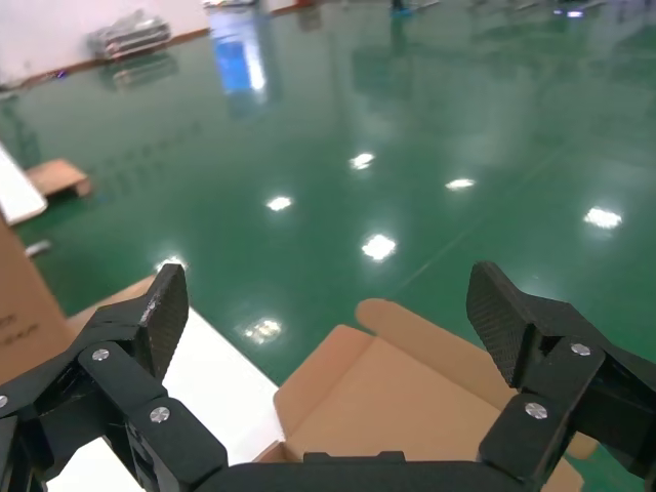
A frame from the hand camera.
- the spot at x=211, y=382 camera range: 64.1 centimeters
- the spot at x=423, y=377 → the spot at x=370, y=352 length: 7.3 centimeters
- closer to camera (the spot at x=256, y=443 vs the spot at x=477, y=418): the spot at x=477, y=418
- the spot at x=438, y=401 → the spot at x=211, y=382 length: 32.9 centimeters
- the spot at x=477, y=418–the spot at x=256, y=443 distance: 26.8 centimeters
